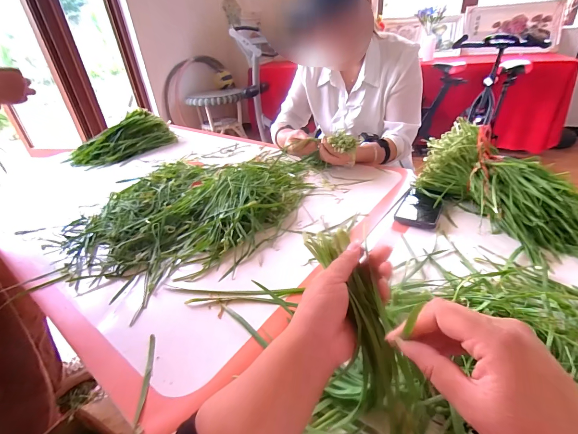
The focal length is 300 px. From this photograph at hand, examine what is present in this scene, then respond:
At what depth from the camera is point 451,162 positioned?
25.28 inches

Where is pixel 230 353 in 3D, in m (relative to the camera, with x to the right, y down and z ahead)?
(-0.076, 0.177, 0.390)

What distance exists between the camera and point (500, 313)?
1.213 ft

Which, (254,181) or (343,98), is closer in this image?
(254,181)

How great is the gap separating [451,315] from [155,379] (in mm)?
345

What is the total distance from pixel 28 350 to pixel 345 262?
0.805 meters

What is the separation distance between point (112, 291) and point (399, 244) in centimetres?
50.7

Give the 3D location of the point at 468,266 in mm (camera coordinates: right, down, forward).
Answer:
(290, 80, 486)

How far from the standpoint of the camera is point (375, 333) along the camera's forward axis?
1.000ft

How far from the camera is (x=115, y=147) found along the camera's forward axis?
110.1cm

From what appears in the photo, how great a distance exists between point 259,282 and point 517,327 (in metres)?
0.351

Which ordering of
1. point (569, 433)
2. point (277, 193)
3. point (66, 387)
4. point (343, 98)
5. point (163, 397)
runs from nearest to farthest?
point (569, 433)
point (163, 397)
point (277, 193)
point (343, 98)
point (66, 387)

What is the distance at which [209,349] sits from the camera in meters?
0.397

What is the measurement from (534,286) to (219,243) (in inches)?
19.81

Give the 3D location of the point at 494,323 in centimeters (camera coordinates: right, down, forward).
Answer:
(13.5, 7.0, 19.8)

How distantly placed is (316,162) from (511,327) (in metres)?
0.745

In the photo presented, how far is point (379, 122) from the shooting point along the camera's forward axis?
3.173 feet

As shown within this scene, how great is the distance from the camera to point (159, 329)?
0.431 metres

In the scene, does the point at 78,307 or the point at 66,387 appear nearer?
the point at 78,307

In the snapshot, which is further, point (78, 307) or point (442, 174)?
point (442, 174)

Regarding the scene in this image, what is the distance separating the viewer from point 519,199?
0.548 m

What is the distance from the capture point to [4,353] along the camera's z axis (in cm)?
65.2

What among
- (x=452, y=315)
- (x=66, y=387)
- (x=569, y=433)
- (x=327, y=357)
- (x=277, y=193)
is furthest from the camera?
(x=66, y=387)
